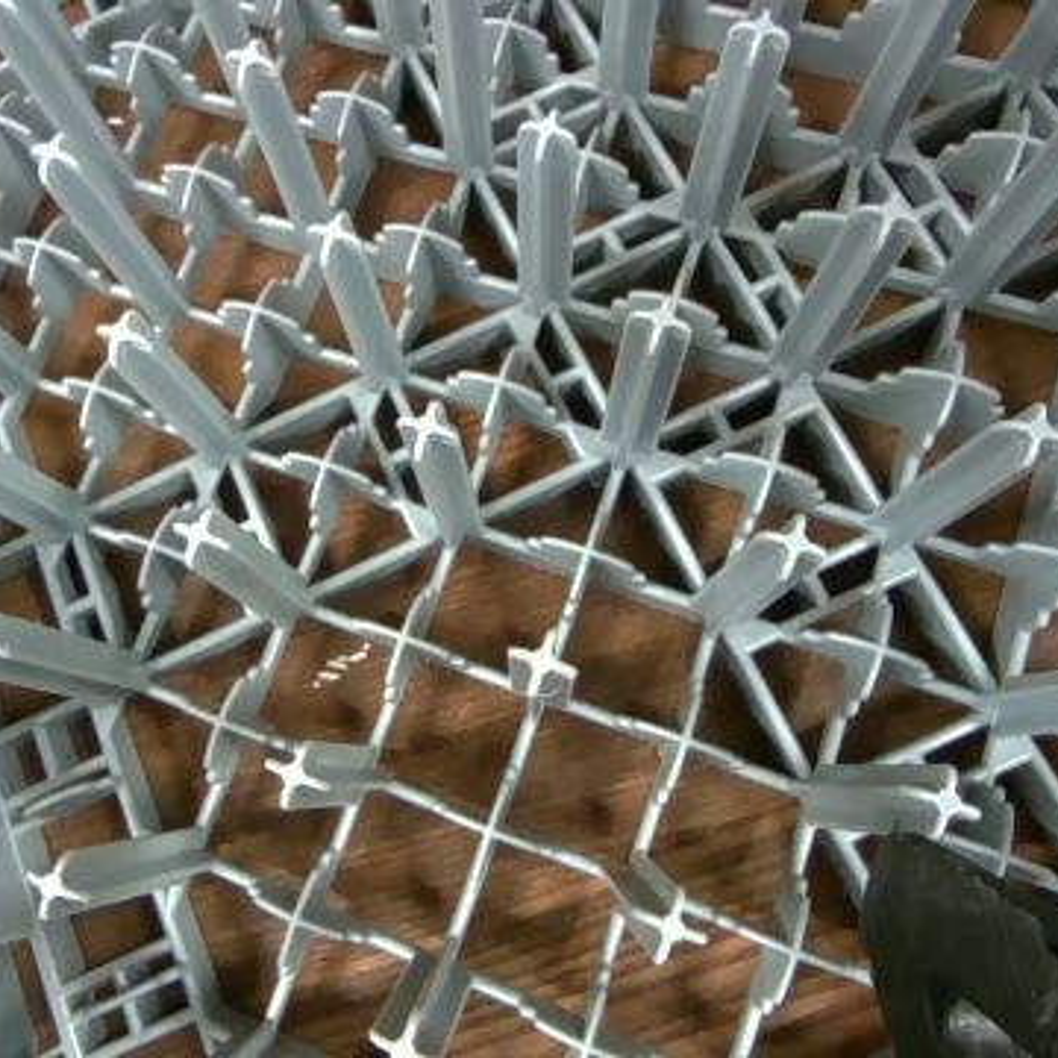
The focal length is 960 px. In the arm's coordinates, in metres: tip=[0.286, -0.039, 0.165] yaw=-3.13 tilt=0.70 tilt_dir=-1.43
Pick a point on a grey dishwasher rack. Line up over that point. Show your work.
Grey dishwasher rack: at (445, 477)
Going straight down, the gripper lands at: (480, 819)
Offset right in the image ≈ -0.004 m
Offset up in the image ≈ 0.077 m
Image right, in the arm's axes = (cos(yaw), sin(yaw)) = (cos(-3.13), sin(-3.13)) = (-1.000, -0.012)
Image up, in the arm's axes = (-sin(yaw), cos(yaw)) = (0.012, -1.000)
Move = offset right × image right + offset up × image up = -0.004 × (-1.000, -0.012) + 0.077 × (0.012, -1.000) = (0.005, -0.077) m
Target = tip + move = (0.286, -0.039) + (0.005, -0.077) = (0.291, -0.116) m
Distance to move = √(0.005² + (-0.077)²) = 0.077 m
Lined up to begin with (within 0.02 m)? 0.077 ≥ 0.02, so no
